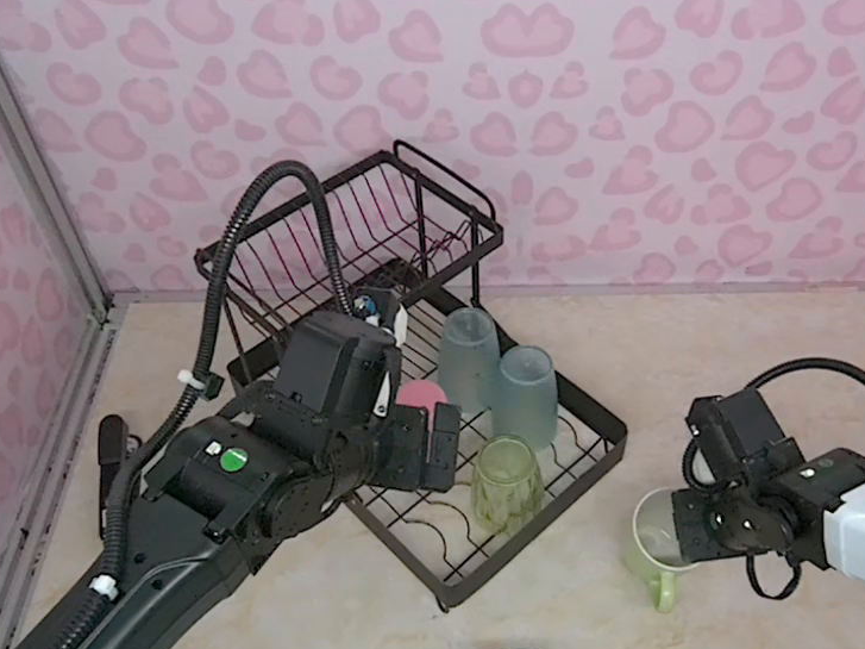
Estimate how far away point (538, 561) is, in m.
0.972
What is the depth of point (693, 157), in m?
1.107
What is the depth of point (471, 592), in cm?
91.9
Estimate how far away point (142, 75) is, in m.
1.007
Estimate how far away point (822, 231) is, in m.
1.195
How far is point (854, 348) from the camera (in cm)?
117.6
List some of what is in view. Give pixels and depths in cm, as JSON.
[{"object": "green transparent cup", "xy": [508, 482], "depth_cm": 91.7}]
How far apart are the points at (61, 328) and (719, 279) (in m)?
0.902
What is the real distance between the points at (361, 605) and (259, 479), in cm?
48.4
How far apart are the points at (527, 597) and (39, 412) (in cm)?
66.6
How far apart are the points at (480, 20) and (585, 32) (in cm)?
11.9
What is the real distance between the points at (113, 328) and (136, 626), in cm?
85.7
